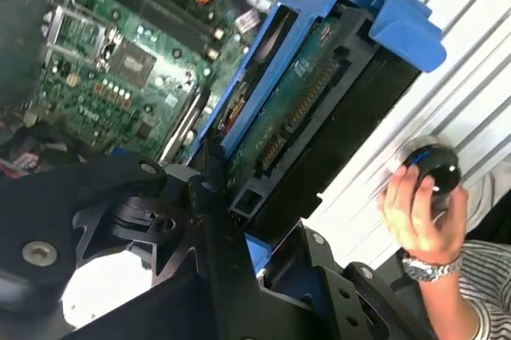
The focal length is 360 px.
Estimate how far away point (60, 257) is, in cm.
6.8
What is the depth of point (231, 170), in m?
0.14
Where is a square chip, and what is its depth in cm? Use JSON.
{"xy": [133, 64], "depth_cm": 40.7}
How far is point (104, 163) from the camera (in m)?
0.10
